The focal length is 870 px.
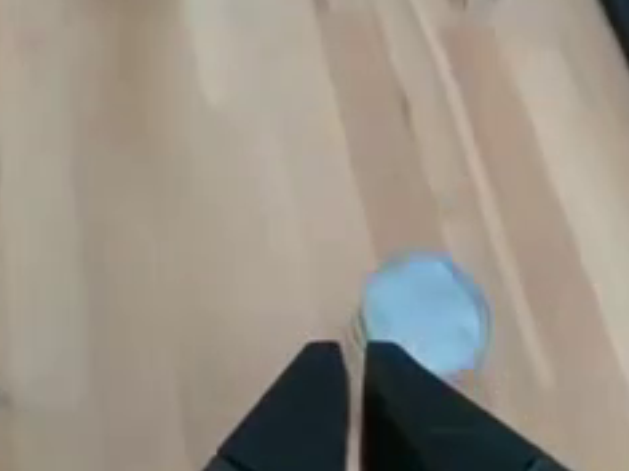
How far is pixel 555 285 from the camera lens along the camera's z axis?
23.35 inches

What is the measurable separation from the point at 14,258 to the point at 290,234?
0.17m

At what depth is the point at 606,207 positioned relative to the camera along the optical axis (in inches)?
24.85

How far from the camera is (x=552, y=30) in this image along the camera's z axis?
70.5cm

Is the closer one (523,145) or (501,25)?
(523,145)

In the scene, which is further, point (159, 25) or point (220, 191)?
point (159, 25)

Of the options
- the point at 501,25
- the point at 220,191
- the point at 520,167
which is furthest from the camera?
the point at 501,25

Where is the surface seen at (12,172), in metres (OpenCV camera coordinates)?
(-0.197, -0.041, 0.561)

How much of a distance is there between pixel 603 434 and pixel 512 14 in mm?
338

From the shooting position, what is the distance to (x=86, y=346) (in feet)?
1.69

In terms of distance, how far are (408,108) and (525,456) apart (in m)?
0.57

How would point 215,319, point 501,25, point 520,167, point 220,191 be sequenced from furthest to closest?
point 501,25 > point 520,167 > point 220,191 > point 215,319

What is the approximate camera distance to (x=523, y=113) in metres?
0.66

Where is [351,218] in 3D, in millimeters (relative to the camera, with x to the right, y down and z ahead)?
(24, -12, 590)

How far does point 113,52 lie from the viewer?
62.1 cm

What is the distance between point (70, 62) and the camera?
611 millimetres

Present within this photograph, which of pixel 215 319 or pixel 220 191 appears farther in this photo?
pixel 220 191

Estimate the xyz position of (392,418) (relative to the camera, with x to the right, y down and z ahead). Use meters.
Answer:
(0.008, 0.018, 0.088)

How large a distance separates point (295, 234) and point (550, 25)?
0.948 feet

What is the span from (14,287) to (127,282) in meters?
0.07

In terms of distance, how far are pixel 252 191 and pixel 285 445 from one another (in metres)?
0.51

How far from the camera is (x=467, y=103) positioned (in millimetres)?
655

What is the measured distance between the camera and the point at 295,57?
2.129 ft
